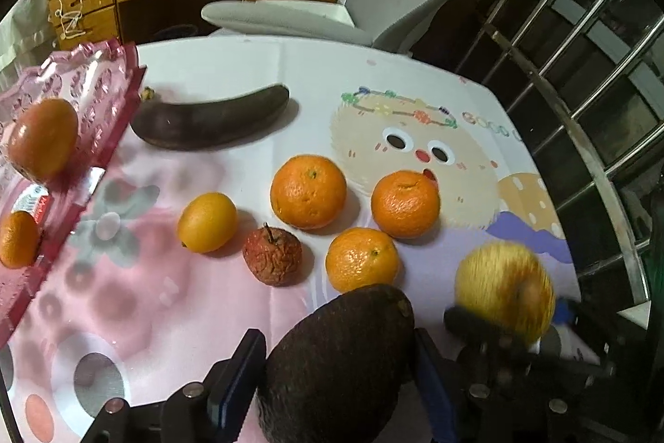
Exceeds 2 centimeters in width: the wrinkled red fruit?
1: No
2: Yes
2: Yes
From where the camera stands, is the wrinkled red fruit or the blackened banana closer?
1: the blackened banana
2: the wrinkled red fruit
2: the wrinkled red fruit
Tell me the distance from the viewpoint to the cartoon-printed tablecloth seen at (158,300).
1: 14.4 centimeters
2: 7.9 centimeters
1: 14.4 centimeters
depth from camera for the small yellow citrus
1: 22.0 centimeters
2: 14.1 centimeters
2: 14.1 centimeters
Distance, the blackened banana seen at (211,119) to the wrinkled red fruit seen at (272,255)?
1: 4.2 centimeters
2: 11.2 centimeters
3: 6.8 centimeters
2: 11.2 centimeters
